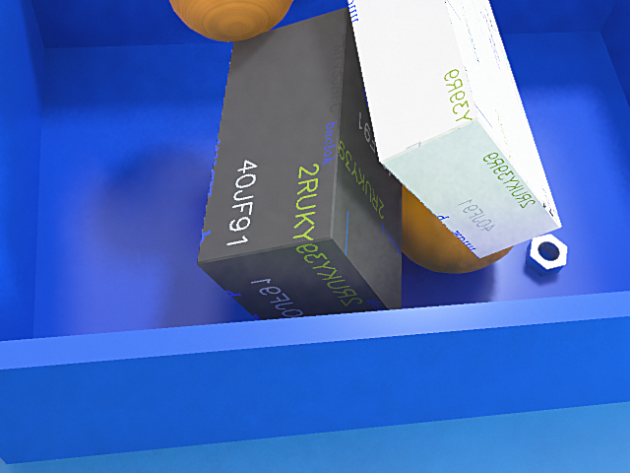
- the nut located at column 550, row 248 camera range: 458mm
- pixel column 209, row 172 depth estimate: 467mm
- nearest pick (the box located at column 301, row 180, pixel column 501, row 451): the box located at column 301, row 180
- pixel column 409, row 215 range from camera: 403mm
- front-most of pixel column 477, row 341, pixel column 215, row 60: pixel column 477, row 341
